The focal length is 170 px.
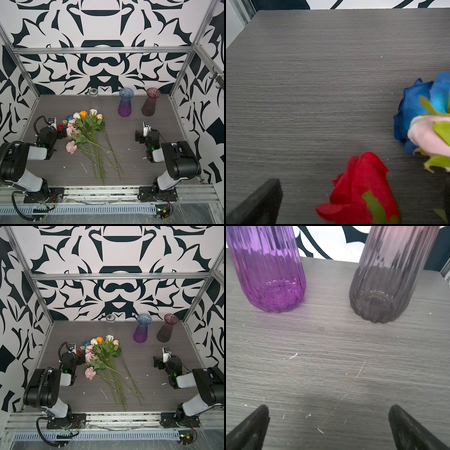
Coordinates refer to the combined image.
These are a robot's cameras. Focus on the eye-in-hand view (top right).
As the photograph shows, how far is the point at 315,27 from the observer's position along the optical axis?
0.34 m

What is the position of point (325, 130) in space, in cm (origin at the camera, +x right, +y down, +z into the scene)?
(-1.3, 1.9, 20.1)

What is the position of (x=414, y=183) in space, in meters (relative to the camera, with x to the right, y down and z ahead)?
(0.071, 0.061, 0.154)

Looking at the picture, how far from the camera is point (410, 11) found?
33.2 cm

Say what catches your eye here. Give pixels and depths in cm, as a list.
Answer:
- unheld red rose (360, 199): 10.9 cm

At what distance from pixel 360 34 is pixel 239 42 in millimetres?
230

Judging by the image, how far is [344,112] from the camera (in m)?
0.21

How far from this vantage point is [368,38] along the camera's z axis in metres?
0.30

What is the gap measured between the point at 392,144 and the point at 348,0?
356 mm

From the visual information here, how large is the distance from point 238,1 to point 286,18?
4.95 inches

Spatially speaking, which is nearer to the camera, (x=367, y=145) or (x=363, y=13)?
(x=367, y=145)

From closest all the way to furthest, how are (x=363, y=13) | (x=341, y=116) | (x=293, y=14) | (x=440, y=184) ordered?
(x=440, y=184) < (x=341, y=116) < (x=363, y=13) < (x=293, y=14)

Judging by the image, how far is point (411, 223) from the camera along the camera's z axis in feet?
0.46

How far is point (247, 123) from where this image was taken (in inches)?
8.85

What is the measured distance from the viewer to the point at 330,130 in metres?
0.20

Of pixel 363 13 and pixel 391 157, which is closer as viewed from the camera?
pixel 391 157

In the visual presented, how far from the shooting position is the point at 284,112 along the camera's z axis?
0.23 m

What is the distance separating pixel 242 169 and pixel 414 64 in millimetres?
250
